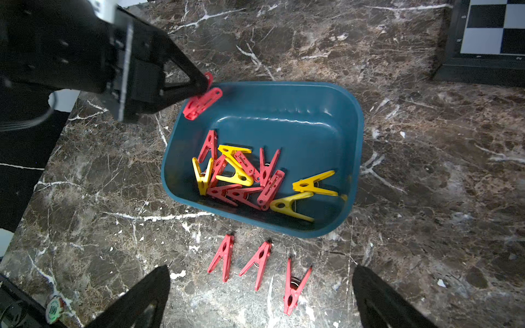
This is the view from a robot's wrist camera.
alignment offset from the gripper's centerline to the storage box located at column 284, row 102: right: 3.2 centimeters; up: 4.9 centimeters
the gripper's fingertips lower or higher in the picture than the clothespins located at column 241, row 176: lower
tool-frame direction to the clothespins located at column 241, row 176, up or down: down
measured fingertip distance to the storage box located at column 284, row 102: 21.6 centimeters
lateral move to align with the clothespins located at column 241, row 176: left: 2.9 centimeters
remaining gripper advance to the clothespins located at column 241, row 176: 18.1 centimeters
